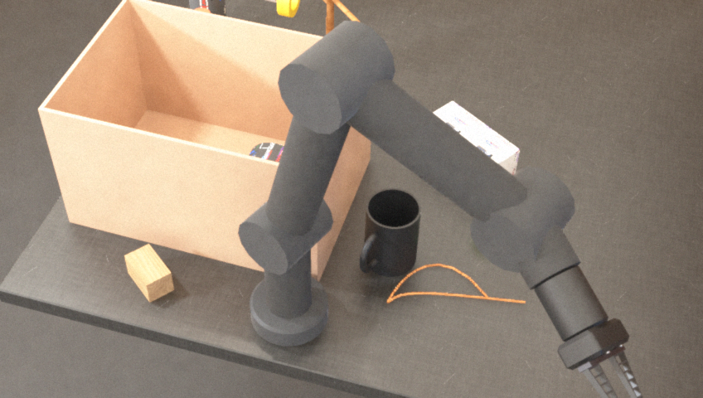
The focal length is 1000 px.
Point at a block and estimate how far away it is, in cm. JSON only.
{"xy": [149, 273], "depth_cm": 134.9}
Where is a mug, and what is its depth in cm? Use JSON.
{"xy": [388, 242], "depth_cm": 134.8}
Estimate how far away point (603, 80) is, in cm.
169.9
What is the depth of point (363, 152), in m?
1.491
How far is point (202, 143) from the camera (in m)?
1.572
